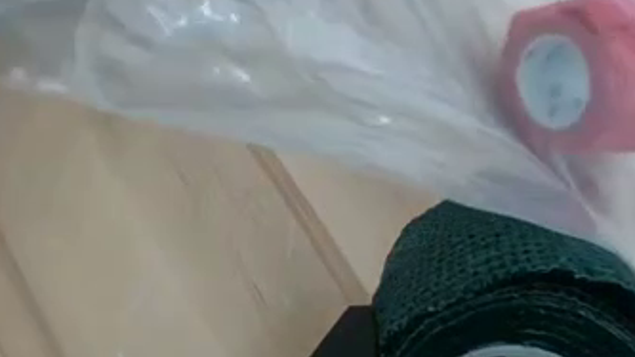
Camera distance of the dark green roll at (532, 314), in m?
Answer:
0.08 meters
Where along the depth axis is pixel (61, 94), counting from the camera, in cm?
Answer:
17 centimeters
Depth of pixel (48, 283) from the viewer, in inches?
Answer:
6 inches
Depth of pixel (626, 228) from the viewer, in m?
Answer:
0.21 meters
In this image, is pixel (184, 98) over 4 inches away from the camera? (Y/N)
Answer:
Y
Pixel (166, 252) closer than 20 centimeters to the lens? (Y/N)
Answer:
Y
